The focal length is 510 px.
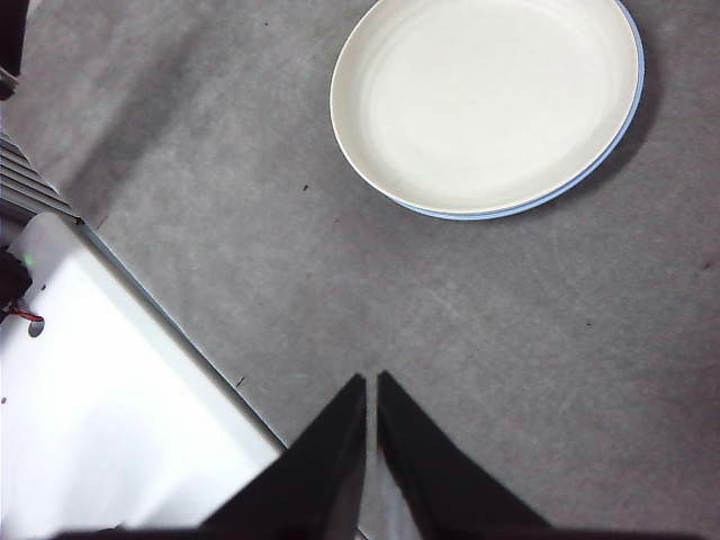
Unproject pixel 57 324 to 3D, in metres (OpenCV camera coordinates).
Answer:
(-0.273, 0.049, 0.448)

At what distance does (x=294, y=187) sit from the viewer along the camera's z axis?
41.0cm

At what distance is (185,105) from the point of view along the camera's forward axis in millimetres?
480

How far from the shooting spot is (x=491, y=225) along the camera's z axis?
34.4 centimetres

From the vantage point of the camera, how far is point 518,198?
0.329 metres

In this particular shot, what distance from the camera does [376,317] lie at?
1.158 feet

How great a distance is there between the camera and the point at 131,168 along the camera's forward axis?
18.92 inches

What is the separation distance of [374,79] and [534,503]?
320 mm

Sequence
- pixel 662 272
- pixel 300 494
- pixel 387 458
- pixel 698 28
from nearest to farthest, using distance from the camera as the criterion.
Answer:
pixel 300 494 → pixel 387 458 → pixel 662 272 → pixel 698 28

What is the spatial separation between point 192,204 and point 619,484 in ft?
1.227

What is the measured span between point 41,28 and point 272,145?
40.1cm

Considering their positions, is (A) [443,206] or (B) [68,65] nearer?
(A) [443,206]

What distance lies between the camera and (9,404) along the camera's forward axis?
44.2cm

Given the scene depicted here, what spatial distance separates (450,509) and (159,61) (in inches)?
21.61

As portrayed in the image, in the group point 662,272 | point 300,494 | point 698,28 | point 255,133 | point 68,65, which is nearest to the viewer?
point 300,494

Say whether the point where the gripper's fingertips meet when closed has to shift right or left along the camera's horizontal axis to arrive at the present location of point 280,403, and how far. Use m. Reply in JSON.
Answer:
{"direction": "left", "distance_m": 0.063}

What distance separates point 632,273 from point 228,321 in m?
0.283

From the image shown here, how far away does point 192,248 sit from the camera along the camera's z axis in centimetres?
42.7

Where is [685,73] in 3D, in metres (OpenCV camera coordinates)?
(0.205, -0.126, 0.329)

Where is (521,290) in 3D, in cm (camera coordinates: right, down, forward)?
(9.7, 1.4, 32.3)

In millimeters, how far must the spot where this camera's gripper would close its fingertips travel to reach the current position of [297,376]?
247

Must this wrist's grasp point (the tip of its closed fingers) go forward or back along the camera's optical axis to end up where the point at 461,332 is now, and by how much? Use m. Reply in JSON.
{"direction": "forward", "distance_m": 0.206}

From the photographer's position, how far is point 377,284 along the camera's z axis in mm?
360

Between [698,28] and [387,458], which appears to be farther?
[698,28]

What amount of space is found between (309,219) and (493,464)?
21.7 centimetres

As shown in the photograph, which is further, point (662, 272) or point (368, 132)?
point (368, 132)

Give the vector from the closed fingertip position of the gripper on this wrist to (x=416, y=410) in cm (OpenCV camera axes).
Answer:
(0.9, -0.1, -2.2)
